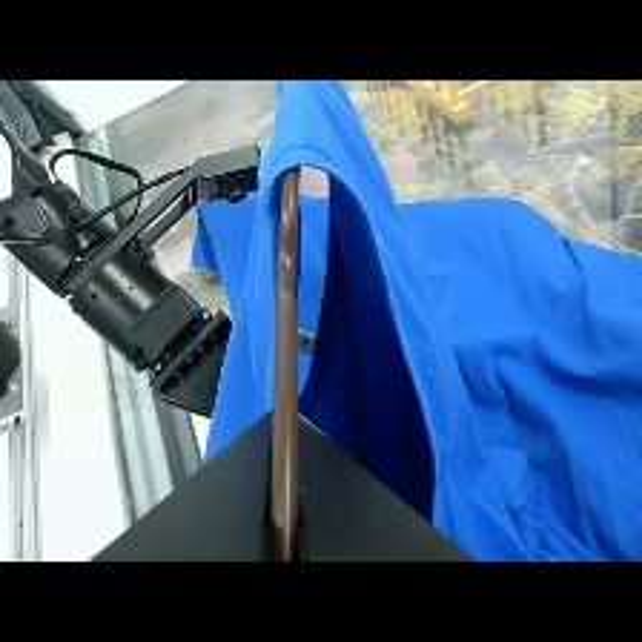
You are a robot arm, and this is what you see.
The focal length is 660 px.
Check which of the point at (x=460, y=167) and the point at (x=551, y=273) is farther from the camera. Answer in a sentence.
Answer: The point at (x=460, y=167) lies farther out.
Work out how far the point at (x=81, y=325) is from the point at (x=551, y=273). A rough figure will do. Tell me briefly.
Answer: Straight line: 0.50 meters.
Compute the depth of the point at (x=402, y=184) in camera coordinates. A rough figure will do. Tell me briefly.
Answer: 0.70 meters.
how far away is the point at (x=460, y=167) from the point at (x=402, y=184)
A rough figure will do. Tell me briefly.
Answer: About 0.06 meters.
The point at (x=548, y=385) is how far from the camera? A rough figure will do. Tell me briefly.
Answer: Maybe 0.49 meters.
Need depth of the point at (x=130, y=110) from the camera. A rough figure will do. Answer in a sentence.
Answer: It's about 1.09 meters away.
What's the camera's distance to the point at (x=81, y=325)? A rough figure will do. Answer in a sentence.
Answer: I'd estimate 0.75 meters.
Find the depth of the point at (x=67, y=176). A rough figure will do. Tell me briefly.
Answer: 1.01 meters, roughly.
